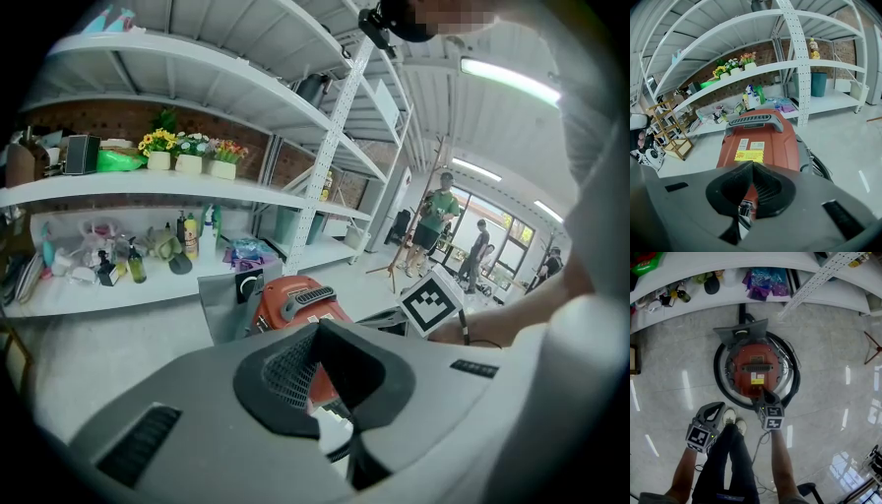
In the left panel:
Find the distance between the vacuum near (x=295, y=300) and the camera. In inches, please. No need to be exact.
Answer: roughly 11 inches
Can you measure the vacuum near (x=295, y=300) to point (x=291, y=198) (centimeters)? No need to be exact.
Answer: roughly 55 centimeters
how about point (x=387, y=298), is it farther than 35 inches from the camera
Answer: yes
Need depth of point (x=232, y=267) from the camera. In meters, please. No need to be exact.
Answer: roughly 0.72 meters
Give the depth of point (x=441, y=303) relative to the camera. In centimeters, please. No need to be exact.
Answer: roughly 15 centimeters
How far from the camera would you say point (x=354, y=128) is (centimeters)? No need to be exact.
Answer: roughly 127 centimeters
